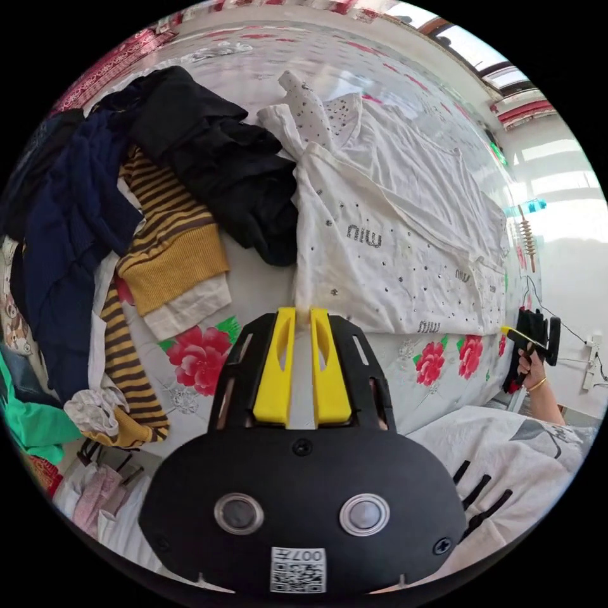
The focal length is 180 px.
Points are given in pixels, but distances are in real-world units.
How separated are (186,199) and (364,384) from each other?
250 mm

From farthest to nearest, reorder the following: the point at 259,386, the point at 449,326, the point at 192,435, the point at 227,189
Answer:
the point at 449,326 → the point at 192,435 → the point at 227,189 → the point at 259,386

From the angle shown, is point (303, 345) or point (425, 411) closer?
point (303, 345)

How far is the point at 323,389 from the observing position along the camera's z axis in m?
0.070

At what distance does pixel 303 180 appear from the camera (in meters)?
0.168

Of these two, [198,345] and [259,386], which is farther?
[198,345]

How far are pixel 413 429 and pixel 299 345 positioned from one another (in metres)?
0.292

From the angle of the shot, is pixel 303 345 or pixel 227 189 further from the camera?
pixel 303 345

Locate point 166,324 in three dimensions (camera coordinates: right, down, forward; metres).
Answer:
(-0.152, 0.016, 0.160)

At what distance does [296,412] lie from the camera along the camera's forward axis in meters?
0.211

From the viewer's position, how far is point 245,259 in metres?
0.188

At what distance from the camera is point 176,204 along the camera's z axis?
15.7 centimetres

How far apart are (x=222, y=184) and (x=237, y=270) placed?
0.094 meters

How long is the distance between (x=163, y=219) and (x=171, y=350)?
0.154 m

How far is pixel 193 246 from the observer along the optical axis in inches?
6.14

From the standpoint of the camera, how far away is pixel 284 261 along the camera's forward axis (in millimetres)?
186

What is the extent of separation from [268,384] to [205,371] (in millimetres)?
157

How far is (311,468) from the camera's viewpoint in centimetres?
4.0

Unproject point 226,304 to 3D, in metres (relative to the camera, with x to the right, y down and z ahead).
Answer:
(-0.088, -0.005, 0.187)

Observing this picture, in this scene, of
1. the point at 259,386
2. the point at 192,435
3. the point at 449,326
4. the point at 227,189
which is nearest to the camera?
the point at 259,386

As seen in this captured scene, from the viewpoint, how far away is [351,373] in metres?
0.077

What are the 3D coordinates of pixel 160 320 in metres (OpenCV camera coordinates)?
(-0.158, 0.012, 0.156)

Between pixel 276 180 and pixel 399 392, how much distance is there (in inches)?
13.60
